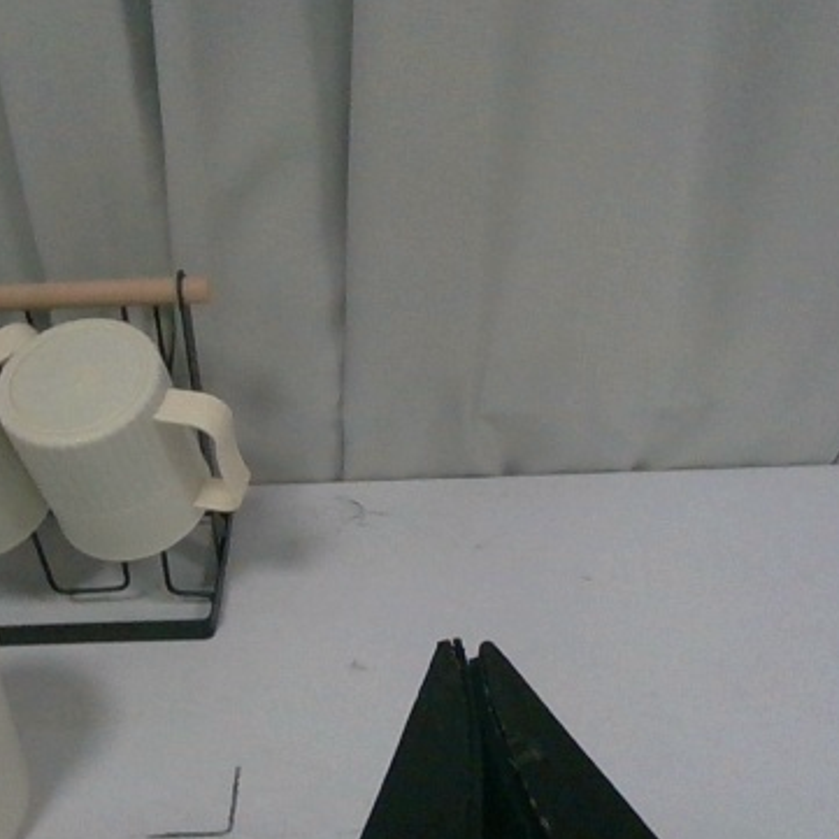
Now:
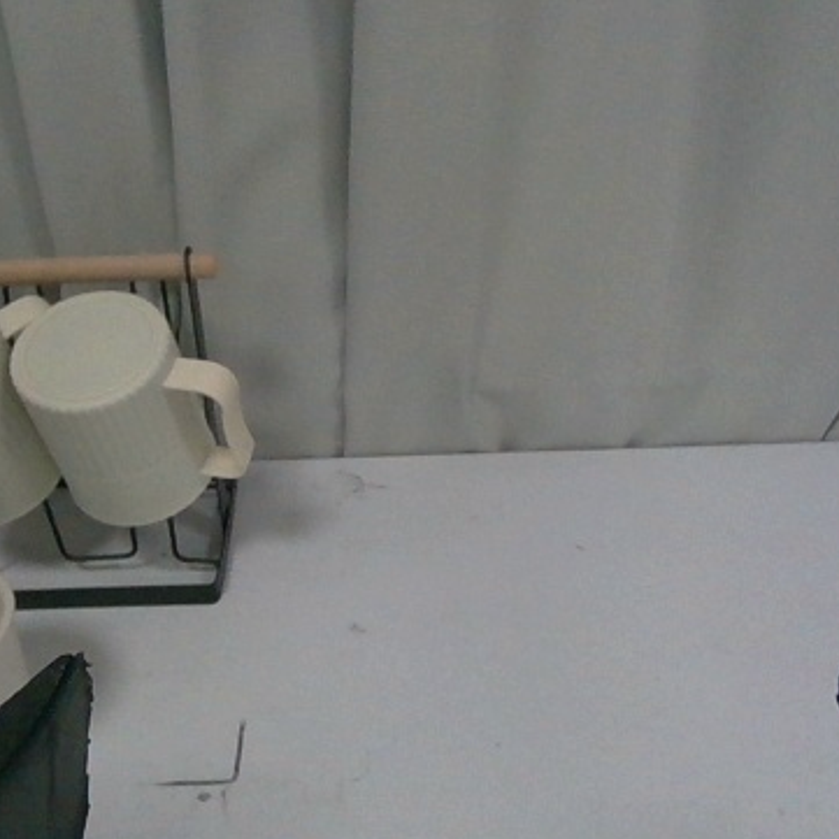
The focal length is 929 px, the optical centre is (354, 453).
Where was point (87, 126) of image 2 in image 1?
[76, 146]
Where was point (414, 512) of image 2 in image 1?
[416, 540]
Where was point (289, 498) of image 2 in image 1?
[286, 525]
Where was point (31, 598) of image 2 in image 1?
[20, 634]
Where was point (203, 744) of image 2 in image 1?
[196, 792]
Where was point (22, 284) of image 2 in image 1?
[9, 310]
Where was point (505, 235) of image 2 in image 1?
[509, 257]
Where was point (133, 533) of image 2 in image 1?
[125, 566]
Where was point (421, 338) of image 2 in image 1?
[423, 361]
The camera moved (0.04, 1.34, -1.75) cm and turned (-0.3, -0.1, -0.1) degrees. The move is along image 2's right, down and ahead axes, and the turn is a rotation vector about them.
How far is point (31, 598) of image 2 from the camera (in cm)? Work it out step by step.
In image 1: (20, 634)
Lens distortion: small
Without the rotation = (20, 634) rotated by (0.3, 0.1, 0.1) degrees = (22, 628)
Shift in y = 628 − 598 = 30 px
Pixels from centre = 628 − 453 = 175 px
Depth = (focal length × move down − pixels from centre × move ahead) ÷ shift = (929 × 1.34 − 175 × (-1.75)) ÷ 30 = (1244.86 − (-306.25)) ÷ 30 = 1551.11 ÷ 30 = 51.7 cm
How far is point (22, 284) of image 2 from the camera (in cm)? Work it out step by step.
In image 1: (9, 310)
Lens distortion: small
Without the rotation = (9, 310) rotated by (0.3, 0.1, 0.1) degrees = (11, 305)
Shift in y = 305 − 284 = 21 px
Pixels from centre = 305 − 453 = -148 px
Depth = (focal length × move down − pixels from centre × move ahead) ÷ shift = (929 × 1.34 − (-148) × (-1.75)) ÷ 21 = (1244.86 − 259) ÷ 21 = 985.86 ÷ 21 = 46.9 cm
